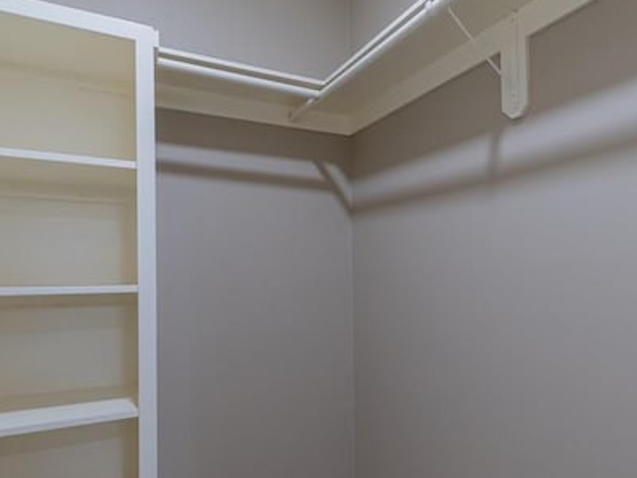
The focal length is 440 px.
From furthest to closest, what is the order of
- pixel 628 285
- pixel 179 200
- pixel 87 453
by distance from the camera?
1. pixel 179 200
2. pixel 87 453
3. pixel 628 285

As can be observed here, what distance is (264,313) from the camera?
1.90 meters

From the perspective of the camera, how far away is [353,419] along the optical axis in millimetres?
2057

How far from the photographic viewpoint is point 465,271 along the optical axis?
1.48 meters

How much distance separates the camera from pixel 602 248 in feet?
3.54

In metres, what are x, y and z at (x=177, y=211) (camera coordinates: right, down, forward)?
(-0.56, -0.10, 1.77)

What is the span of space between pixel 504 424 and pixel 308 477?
1.02m

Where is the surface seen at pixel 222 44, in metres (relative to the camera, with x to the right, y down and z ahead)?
(-0.39, -0.80, 1.88)

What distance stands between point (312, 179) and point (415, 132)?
53 centimetres

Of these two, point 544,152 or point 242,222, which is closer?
point 544,152

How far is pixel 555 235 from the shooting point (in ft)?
3.92

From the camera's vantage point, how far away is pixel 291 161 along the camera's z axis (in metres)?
2.01

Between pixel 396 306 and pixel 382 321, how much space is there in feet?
0.41

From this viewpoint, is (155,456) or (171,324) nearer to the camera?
(155,456)

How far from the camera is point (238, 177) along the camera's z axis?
189 cm

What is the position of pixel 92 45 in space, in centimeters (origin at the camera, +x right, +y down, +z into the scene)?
(-67, -57, 137)

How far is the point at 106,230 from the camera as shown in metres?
1.58

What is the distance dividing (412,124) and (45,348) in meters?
1.55

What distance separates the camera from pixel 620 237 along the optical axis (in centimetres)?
104

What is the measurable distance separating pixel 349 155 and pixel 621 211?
128 cm

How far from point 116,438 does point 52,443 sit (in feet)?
0.64

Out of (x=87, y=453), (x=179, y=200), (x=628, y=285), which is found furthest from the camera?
(x=179, y=200)
